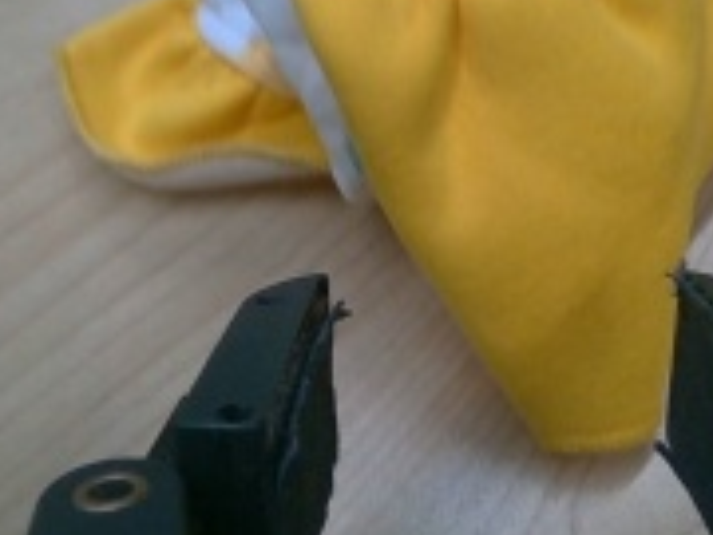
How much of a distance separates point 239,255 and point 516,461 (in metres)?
0.066

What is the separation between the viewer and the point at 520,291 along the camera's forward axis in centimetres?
11.1

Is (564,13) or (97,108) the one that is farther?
(97,108)

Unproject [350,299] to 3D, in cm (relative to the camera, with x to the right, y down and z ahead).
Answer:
(-0.1, 0.6, 16.1)

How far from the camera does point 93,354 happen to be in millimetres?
161

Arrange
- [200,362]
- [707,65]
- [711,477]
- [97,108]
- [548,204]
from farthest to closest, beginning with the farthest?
[97,108] → [200,362] → [707,65] → [548,204] → [711,477]

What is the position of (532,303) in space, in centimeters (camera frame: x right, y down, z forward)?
(2.3, 0.5, 11.1)

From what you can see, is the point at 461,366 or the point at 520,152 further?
the point at 461,366

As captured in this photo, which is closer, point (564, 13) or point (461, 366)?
point (564, 13)

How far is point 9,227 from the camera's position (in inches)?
7.05

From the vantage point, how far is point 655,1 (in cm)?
10.7

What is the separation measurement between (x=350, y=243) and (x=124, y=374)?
1.90 inches

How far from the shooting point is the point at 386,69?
4.15 inches

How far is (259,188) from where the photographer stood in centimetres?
17.7

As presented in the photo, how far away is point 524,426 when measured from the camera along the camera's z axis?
0.144 metres

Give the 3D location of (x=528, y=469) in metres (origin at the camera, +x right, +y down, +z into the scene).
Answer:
(0.029, 0.033, 0.140)

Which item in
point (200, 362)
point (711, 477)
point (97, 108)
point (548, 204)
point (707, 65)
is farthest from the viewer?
point (97, 108)

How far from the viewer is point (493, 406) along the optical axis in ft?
0.480

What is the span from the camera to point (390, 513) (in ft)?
0.456

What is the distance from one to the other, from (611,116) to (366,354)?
66mm

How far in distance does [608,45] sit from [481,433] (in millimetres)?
69

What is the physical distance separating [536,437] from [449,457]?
0.015 metres
